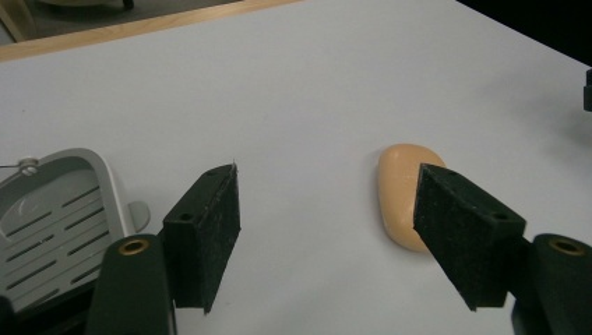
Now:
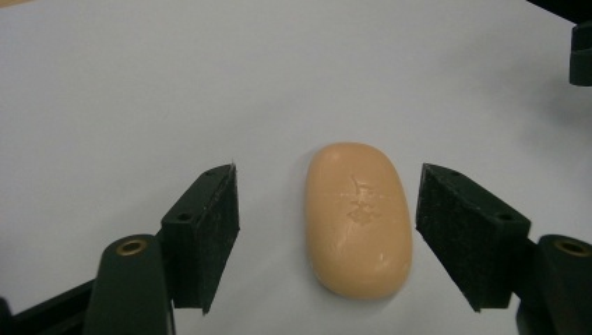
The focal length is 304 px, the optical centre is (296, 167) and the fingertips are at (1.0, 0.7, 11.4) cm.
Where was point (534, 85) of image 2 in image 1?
[556, 113]
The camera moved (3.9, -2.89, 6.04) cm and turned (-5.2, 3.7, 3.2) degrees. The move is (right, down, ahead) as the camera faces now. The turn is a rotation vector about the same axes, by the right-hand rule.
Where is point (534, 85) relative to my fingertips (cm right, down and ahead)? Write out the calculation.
Same point in image 1: (556, 113)
Lens distortion: small, but the point shifts too little to triangulate reliably
Estimated depth ≈ 26.6 cm
Right of the camera ≈ 21.1 cm
Down from the camera ≈ -7.3 cm
Offset = (right, down, depth) - fingertips = (21.1, -7.3, 26.6) - (1.0, 0.7, 11.4) = (20.1, -8.0, 15.2) cm
Would the fingertips close on that exact spot? no
